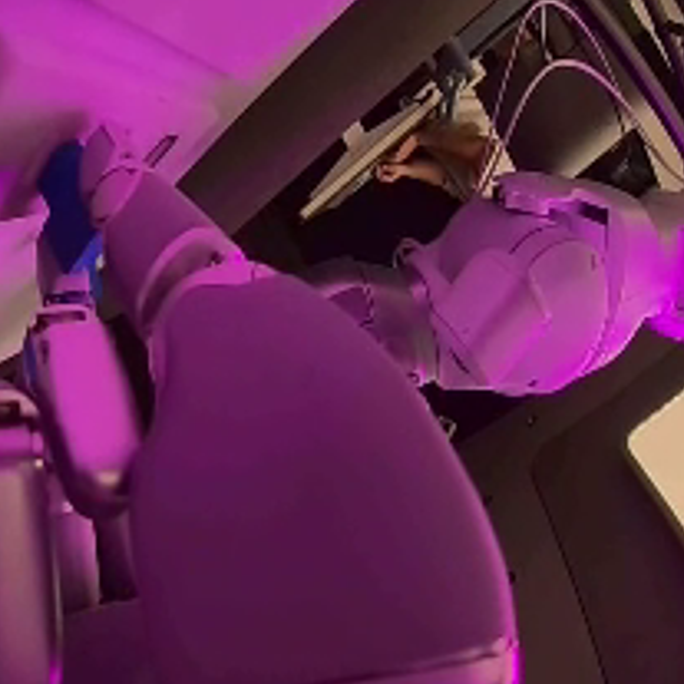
(1) Check which of point (34, 34) and point (351, 31) is farther from the camera.
Solution: Point (351, 31)
(2) Need to know the nearer one: point (24, 292) or point (183, 51).
Solution: Point (183, 51)
(3) Point (536, 523) vs point (67, 209): how much deeper into the scene is the first?
Solution: 220.0 cm
(4) Find the real distance, not the image one, between point (183, 51) and point (34, 34).
Solution: 5.4 cm
(5) distance from camera to point (560, 457)?
Solution: 254.4 cm
